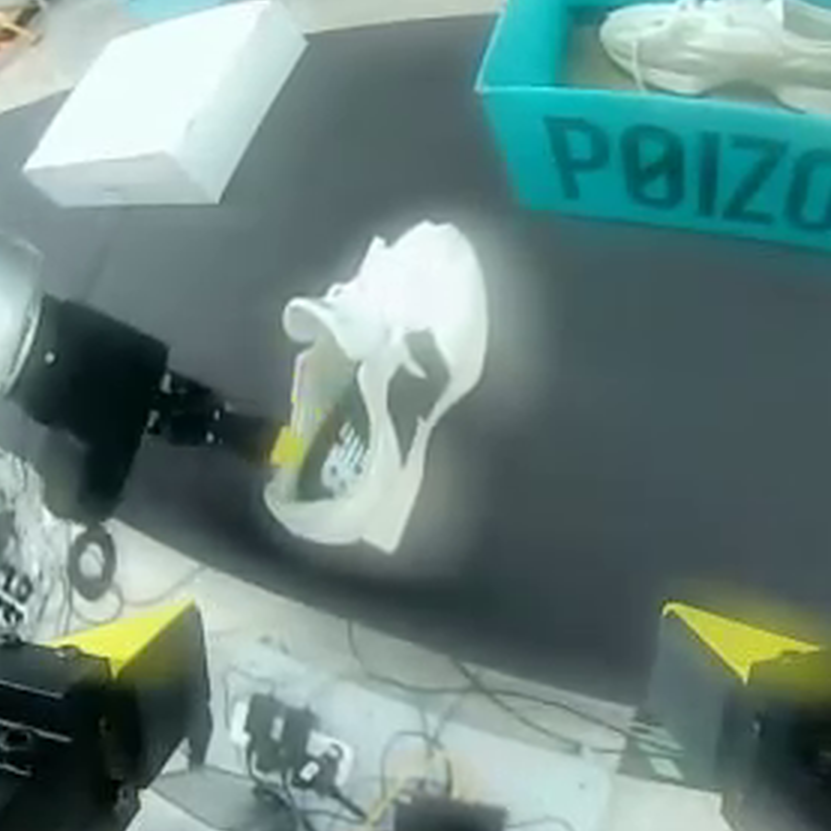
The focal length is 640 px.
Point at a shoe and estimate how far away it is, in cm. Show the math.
Location: (394, 334)
Edge pixels: (362, 542), (396, 241)
Size in the image = sqrt((396 - 362)^2 + (542 - 241)^2) = 303 px
True size ≈ 24.7 cm
Depth = focal length * true size / size in the image = 640 * 24.7 / 303 = 52.2 cm
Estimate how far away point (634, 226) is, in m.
0.537
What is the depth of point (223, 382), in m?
0.620
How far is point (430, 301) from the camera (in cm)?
50.5
